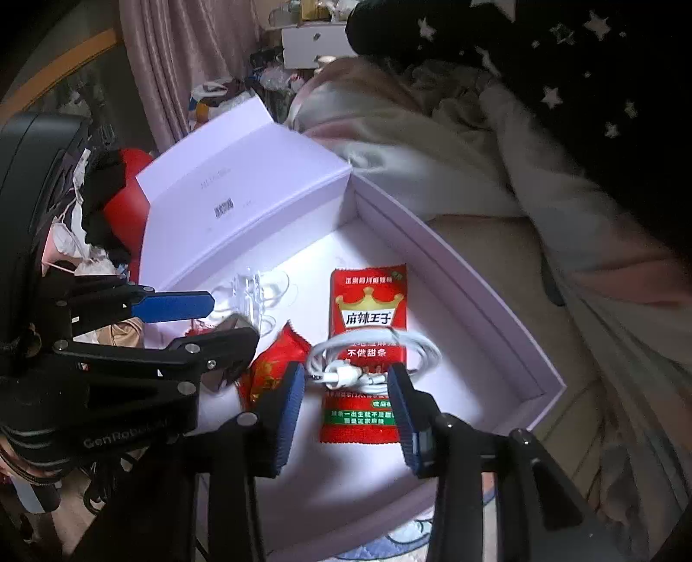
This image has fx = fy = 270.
Find the box. Give the pixel, then the depth in cm.
Answer:
(498, 302), 13.4 cm
Would you say the red snack packet seen at (367, 302) sits under 11 cm away from the camera? Return a boolean.
Answer:
false
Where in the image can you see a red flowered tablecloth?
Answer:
not in frame
How far away from the viewer does point (261, 239) sit in cm?
Answer:
20.9
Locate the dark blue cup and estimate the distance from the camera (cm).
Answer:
no dark blue cup visible
